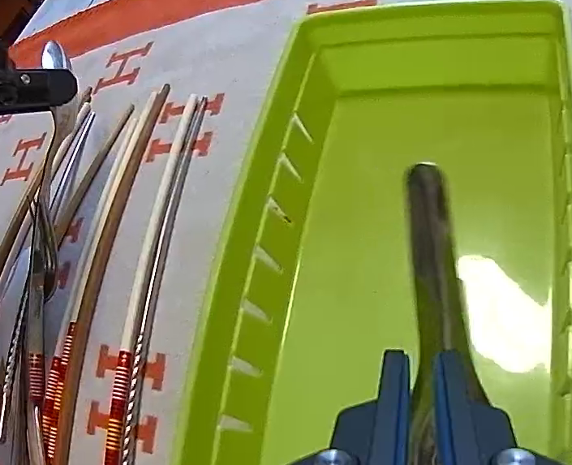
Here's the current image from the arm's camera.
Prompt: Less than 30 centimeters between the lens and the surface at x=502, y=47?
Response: yes

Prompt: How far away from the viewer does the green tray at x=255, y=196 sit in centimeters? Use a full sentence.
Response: The scene depth at the green tray at x=255, y=196 is 18.3 centimeters.

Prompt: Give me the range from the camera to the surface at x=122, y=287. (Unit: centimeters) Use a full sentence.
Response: The scene depth at the surface at x=122, y=287 is 24.7 centimeters.

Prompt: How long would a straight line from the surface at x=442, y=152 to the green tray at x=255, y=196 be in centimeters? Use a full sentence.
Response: As the crow flies, the surface at x=442, y=152 to the green tray at x=255, y=196 is 8.3 centimeters.

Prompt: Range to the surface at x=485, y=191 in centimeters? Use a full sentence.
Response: The surface at x=485, y=191 sits 18.7 centimeters from the camera.

